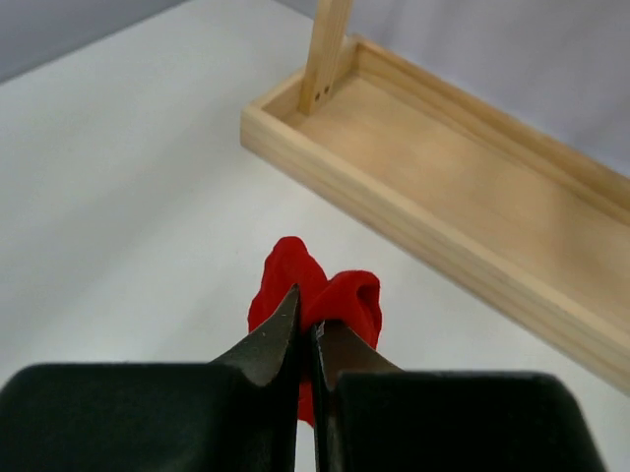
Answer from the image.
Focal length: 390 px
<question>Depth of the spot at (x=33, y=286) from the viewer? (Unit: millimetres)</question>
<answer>317 mm</answer>
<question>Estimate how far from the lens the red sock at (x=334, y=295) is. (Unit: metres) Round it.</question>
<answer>0.12 m</answer>
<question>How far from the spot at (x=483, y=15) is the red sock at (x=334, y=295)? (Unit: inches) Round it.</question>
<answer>23 in</answer>
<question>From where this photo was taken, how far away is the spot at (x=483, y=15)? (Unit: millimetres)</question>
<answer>530 mm</answer>
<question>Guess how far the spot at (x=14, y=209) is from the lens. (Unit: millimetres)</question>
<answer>354 mm</answer>
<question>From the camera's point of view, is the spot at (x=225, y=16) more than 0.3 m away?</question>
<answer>yep</answer>
